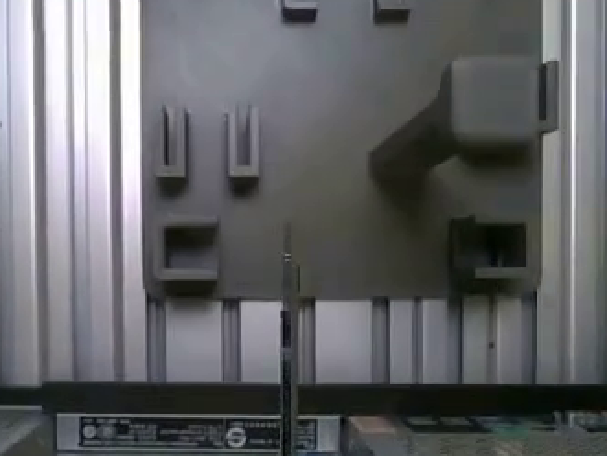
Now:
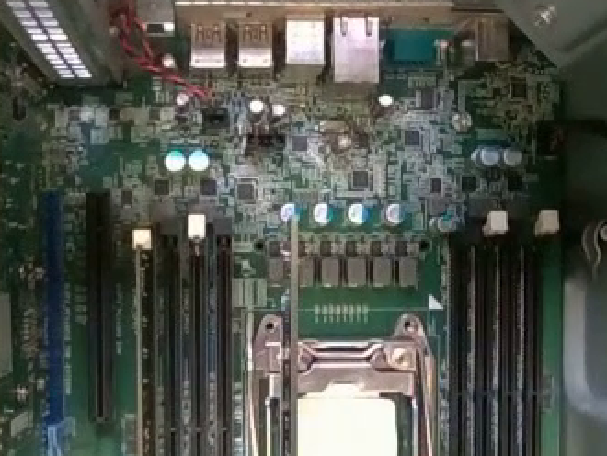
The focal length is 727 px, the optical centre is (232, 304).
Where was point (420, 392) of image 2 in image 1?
out of view
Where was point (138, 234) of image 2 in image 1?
out of view
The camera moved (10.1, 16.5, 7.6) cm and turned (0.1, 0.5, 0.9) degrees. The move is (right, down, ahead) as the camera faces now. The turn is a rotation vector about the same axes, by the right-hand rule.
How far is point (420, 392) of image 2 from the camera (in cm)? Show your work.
Same point in image 1: out of view, so can't triangulate
Depth by eye ≈ 29.0 cm
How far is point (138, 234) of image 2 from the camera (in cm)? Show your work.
Same point in image 1: out of view, so can't triangulate
Depth by eye ≈ 27.0 cm
